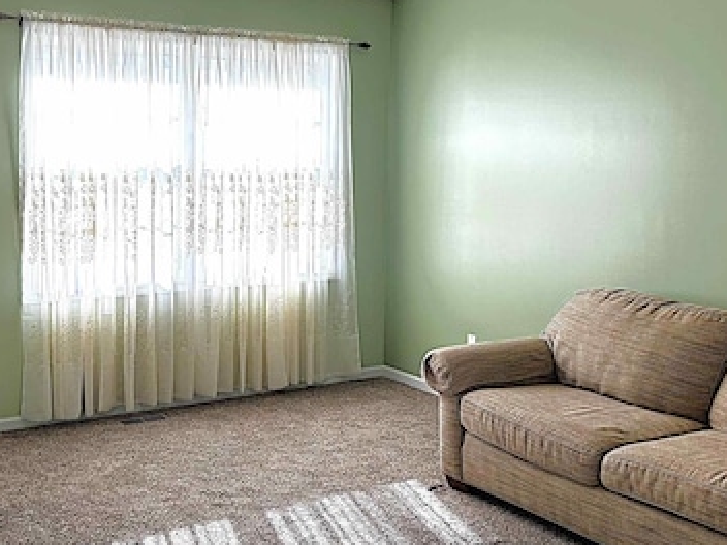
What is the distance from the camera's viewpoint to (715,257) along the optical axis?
432cm

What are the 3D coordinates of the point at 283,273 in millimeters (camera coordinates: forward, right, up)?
(5828, -488, -3)

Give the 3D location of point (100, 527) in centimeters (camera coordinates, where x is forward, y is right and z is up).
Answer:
(382, -104, -100)

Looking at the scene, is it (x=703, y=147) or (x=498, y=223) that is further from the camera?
(x=498, y=223)

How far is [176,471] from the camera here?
4.48 m

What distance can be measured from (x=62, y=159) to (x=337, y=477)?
2.19m

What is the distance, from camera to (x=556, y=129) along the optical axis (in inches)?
198

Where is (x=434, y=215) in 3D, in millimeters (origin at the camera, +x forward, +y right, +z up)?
(5961, 440, 358)

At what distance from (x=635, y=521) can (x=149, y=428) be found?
8.78ft

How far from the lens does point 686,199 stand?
441 cm

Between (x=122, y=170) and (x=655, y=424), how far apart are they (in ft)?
9.90

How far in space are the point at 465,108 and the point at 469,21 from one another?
1.66 ft

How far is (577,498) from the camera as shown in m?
3.68

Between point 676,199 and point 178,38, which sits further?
point 178,38

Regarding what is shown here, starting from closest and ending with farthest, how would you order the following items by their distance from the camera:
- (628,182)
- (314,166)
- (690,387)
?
(690,387)
(628,182)
(314,166)

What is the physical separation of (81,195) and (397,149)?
7.07 ft

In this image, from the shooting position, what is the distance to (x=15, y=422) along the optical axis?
16.6ft

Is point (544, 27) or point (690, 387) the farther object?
point (544, 27)

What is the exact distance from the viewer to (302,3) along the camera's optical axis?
19.0ft

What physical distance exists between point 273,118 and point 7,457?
241cm

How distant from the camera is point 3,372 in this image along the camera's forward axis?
197 inches

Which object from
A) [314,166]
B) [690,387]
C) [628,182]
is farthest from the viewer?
[314,166]

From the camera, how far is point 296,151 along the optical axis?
579cm
